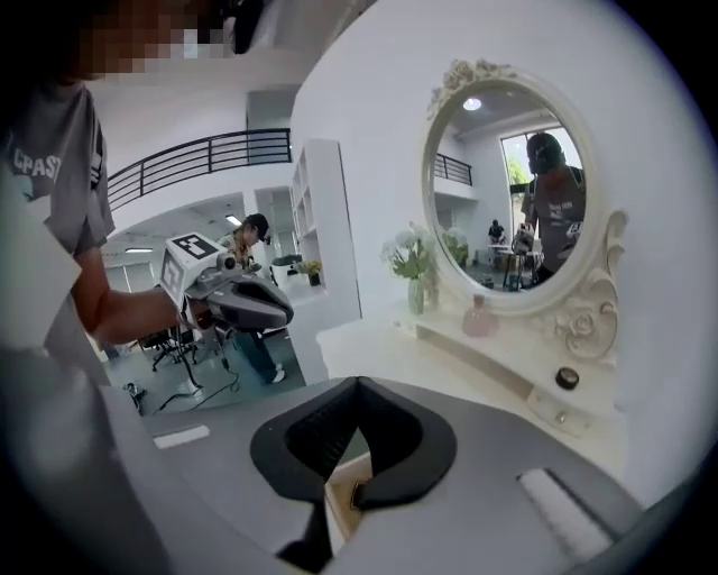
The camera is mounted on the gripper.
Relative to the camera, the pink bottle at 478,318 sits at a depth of 40 cm.
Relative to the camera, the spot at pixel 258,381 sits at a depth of 151 cm.
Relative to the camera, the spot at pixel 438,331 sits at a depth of 46 cm.
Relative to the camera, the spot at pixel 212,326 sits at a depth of 20 cm.
